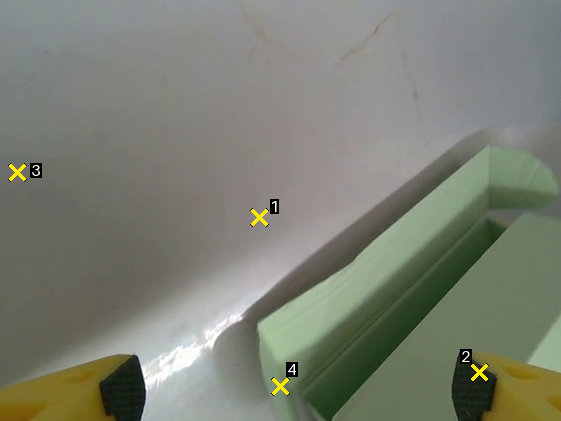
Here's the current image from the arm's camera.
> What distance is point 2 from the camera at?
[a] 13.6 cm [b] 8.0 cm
[b]
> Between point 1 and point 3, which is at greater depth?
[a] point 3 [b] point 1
[b]
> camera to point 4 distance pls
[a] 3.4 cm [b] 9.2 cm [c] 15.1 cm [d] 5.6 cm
[c]
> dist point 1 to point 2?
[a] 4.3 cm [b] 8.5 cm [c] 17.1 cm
[b]
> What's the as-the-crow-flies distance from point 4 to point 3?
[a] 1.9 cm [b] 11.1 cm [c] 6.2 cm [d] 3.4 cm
[b]
